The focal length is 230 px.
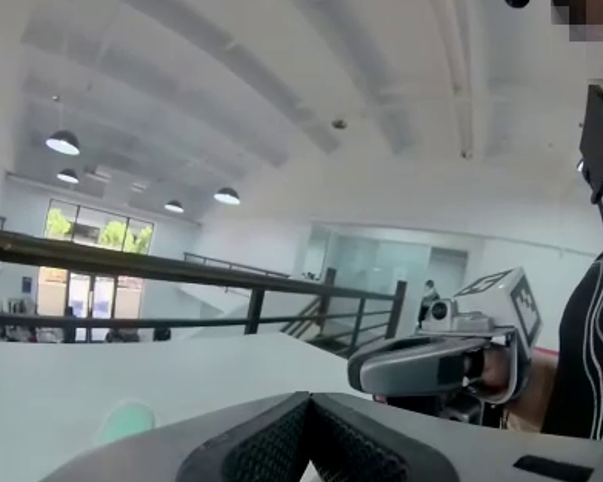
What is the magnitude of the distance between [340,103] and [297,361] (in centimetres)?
402.9

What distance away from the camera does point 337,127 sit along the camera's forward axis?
2953 mm

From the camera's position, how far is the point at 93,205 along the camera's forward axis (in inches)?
221.01

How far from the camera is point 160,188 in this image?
22.466 feet

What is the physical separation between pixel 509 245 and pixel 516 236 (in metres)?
0.178

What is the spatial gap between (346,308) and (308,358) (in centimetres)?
462.5

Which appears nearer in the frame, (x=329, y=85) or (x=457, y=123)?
(x=457, y=123)

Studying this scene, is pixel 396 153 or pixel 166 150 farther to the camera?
pixel 166 150

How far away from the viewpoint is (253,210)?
21.158ft

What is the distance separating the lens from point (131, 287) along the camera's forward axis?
694.0 centimetres

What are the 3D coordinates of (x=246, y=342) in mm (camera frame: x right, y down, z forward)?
(-227, 412, 882)

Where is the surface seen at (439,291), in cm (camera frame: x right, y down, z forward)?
(354.6, 121.4, 537.0)

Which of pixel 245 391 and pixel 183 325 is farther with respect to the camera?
pixel 183 325

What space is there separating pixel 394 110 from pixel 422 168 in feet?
4.152

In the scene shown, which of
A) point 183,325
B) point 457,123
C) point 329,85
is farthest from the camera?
point 329,85

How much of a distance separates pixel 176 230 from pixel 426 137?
7505mm

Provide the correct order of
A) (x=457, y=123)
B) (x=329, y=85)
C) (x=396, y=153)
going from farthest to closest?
1. (x=396, y=153)
2. (x=329, y=85)
3. (x=457, y=123)

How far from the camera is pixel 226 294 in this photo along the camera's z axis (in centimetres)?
651.0

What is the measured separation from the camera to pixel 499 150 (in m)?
3.120

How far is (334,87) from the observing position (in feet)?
10.944

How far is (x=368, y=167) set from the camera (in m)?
4.702

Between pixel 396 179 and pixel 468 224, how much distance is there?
1560 mm

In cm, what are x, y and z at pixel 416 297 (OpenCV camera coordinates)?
(285.2, 135.0, 530.6)
